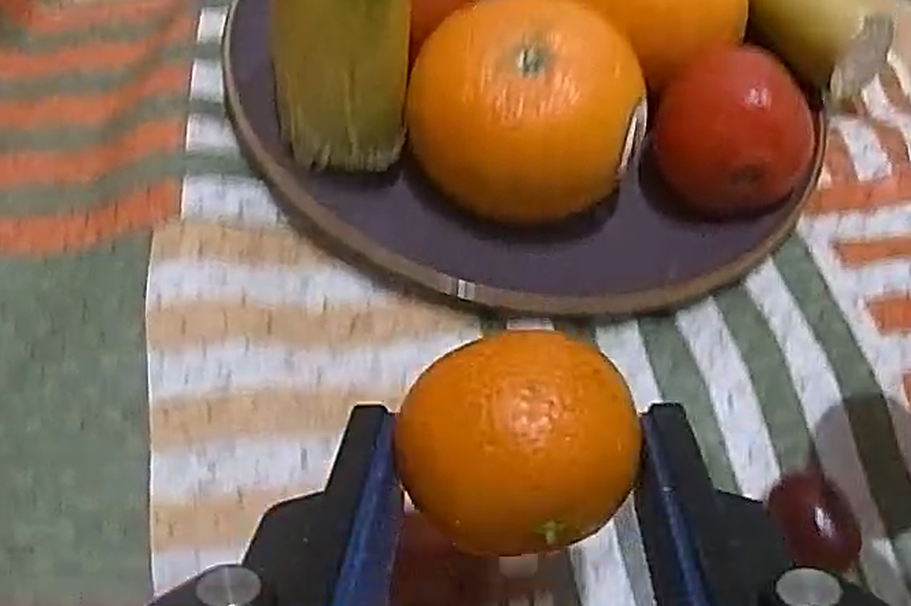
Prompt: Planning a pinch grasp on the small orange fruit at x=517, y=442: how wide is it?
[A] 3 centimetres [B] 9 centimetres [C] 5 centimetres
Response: [A] 3 centimetres

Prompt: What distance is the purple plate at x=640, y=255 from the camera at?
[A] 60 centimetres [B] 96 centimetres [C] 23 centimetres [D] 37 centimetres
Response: [C] 23 centimetres

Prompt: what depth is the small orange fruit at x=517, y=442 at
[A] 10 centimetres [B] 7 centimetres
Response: [A] 10 centimetres

